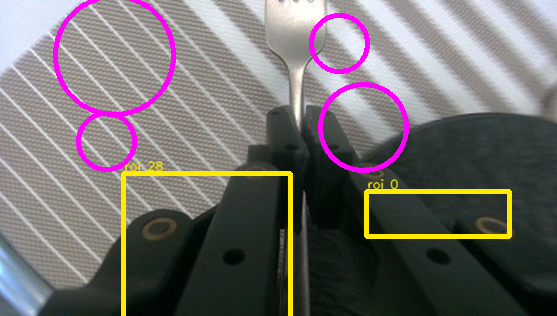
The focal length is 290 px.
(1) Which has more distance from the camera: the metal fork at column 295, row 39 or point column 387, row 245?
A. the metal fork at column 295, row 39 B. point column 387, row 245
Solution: A. the metal fork at column 295, row 39
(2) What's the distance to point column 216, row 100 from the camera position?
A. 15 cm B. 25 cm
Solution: A. 15 cm
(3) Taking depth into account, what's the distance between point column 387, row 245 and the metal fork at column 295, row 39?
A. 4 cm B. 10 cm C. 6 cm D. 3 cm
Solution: B. 10 cm
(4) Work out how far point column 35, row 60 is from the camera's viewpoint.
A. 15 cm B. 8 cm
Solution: A. 15 cm
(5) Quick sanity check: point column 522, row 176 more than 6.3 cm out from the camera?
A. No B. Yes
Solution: B. Yes
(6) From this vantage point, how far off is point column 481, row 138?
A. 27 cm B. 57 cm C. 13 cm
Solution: C. 13 cm
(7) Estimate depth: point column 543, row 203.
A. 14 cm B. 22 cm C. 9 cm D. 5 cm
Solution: A. 14 cm
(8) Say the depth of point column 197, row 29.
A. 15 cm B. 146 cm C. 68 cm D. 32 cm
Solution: A. 15 cm
